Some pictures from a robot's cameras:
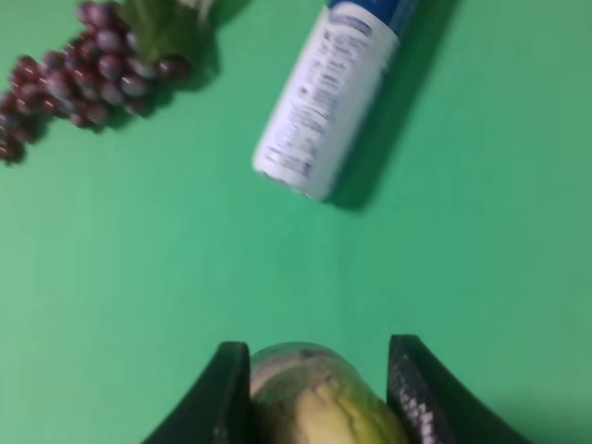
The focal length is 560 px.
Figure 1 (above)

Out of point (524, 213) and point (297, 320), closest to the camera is point (524, 213).
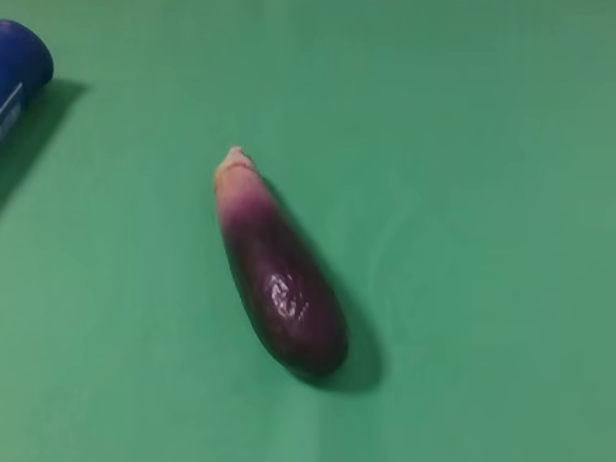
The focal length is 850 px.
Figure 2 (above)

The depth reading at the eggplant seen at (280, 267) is 401 mm.
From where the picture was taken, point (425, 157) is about 508 mm away.
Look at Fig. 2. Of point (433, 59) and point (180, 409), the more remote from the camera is point (433, 59).
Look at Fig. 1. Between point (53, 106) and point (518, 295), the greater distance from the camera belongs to point (53, 106).
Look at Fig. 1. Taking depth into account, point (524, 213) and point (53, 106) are 373 mm apart.
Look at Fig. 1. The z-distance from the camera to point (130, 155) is 441 mm.
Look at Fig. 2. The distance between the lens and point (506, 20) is 601 mm.
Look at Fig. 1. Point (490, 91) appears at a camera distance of 301 mm.
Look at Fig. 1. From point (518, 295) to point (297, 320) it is 121 mm.
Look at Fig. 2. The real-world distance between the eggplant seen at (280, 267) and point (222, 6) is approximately 290 mm.
